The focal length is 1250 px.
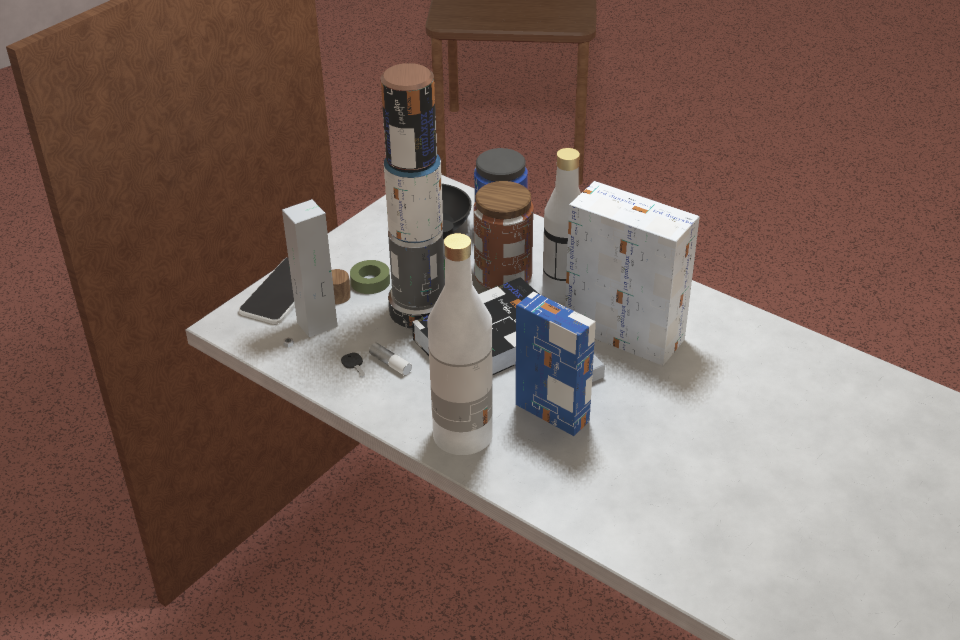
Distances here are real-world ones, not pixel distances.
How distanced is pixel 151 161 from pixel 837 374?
1.05m

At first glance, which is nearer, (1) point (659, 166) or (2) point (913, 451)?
(2) point (913, 451)

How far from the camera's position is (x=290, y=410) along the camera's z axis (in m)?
2.45

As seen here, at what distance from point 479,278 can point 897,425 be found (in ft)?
2.00

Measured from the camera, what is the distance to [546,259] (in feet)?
5.80

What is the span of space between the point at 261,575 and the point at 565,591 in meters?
0.59

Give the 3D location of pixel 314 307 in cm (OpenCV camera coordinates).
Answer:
(-22.7, -1.7, 172.0)

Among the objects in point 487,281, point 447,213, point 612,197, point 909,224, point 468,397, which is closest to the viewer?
point 468,397

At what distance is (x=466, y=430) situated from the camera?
1.54 meters

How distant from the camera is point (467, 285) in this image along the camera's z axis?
1.43m

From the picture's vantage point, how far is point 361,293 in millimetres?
1822

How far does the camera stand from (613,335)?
5.616 ft

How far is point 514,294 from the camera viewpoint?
1762mm

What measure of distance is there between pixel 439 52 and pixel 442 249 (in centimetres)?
166.0

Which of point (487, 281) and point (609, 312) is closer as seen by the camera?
point (609, 312)

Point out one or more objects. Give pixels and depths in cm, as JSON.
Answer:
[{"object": "can", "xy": [417, 271], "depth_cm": 169.4}, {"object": "phone", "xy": [271, 297], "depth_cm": 180.4}]

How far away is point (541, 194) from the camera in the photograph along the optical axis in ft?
11.29

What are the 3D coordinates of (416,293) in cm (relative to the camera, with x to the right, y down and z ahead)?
(-8.7, -3.6, 171.8)
